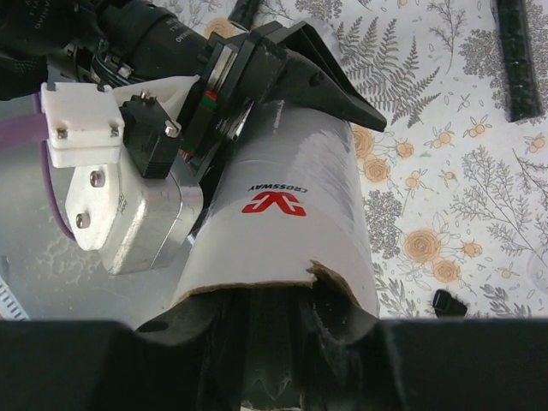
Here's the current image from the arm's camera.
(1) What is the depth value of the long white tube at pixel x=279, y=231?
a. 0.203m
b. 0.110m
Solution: b
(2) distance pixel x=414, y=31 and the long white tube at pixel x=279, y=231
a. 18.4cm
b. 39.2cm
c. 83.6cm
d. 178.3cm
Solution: b
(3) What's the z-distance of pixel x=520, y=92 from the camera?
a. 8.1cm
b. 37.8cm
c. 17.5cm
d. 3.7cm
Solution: b
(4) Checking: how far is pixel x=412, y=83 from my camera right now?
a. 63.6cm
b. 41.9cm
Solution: b
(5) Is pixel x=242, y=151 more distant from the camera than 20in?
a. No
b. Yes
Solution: a
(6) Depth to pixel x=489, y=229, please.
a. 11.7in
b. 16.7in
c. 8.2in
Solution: b
